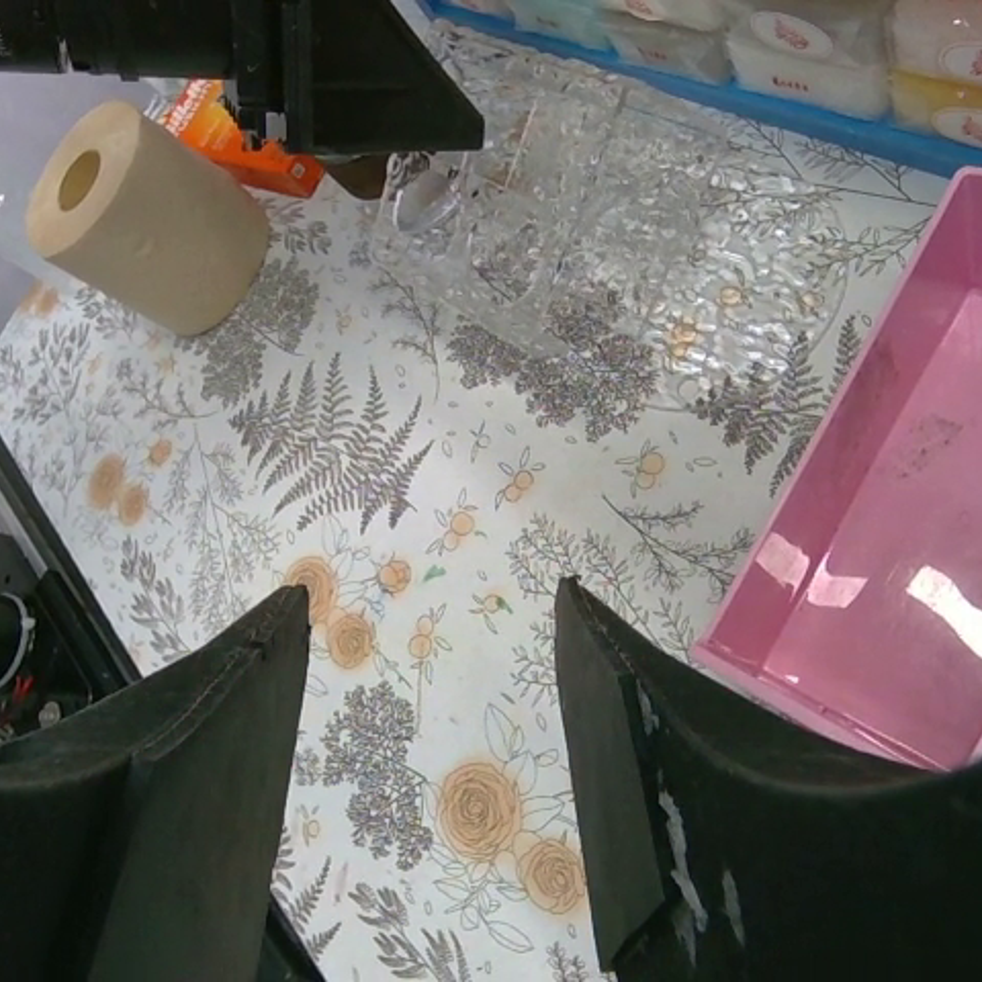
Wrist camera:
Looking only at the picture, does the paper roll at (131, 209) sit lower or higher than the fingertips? Higher
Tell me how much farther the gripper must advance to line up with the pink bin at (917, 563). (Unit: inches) 3.1 in
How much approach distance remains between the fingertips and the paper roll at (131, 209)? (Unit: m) 0.334 m
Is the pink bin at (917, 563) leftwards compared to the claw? No
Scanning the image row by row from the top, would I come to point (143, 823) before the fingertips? No
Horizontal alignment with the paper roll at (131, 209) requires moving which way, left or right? Left
